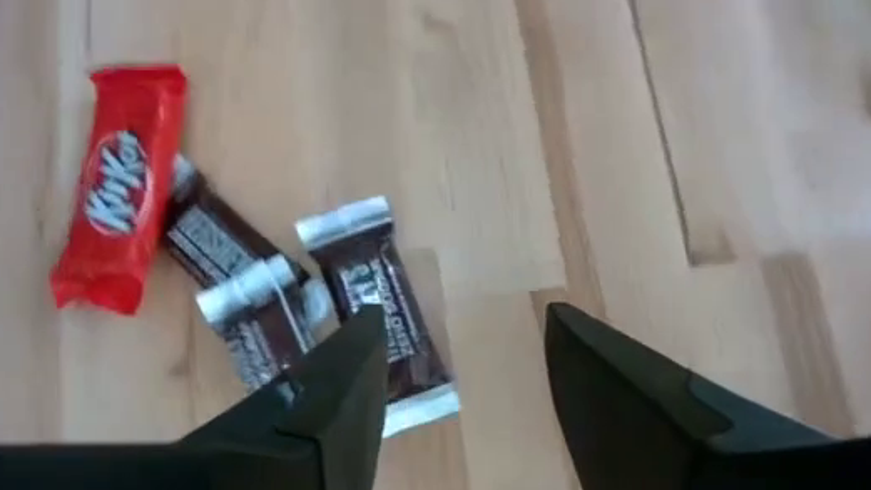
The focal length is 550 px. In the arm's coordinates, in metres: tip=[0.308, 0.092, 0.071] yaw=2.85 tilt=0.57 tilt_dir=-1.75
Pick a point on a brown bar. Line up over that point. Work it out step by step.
Brown bar: pixel (405, 335)
Going straight down, the gripper lands at: (475, 343)
Error right in the picture ≈ -0.023 m
Error up in the picture ≈ 0.003 m
Picture right, in the arm's axes = (cos(yaw), sin(yaw)) = (cos(2.85), sin(2.85)) = (-0.958, 0.287)
Picture up, in the arm's axes = (-sin(yaw), cos(yaw)) = (-0.287, -0.958)
Move = error right · picture right + error up · picture up = -0.023 · (-0.958, 0.287) + 0.003 · (-0.287, -0.958) = (0.021, -0.009) m
Target = tip + move = (0.308, 0.092) + (0.021, -0.009) = (0.329, 0.083) m
Distance to move = √(0.021² + (-0.009)²) = 0.023 m
Lined up before the move (within 0.02 m)? 0.023 ≥ 0.02, so no
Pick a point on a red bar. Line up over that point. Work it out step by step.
Red bar: pixel (121, 186)
Going straight down, the gripper lands at: (475, 343)
Error right in the picture ≈ -0.117 m
Error up in the picture ≈ 0.050 m
Picture right, in the arm's axes = (cos(yaw), sin(yaw)) = (cos(2.85), sin(2.85)) = (-0.958, 0.287)
Picture up, in the arm's axes = (-sin(yaw), cos(yaw)) = (-0.287, -0.958)
Move = error right · picture right + error up · picture up = -0.117 · (-0.958, 0.287) + 0.050 · (-0.287, -0.958) = (0.098, -0.081) m
Target = tip + move = (0.308, 0.092) + (0.098, -0.081) = (0.406, 0.011) m
Distance to move = √(0.098² + (-0.081)²) = 0.127 m
Lined up before the move (within 0.02 m)? 0.127 ≥ 0.02, so no
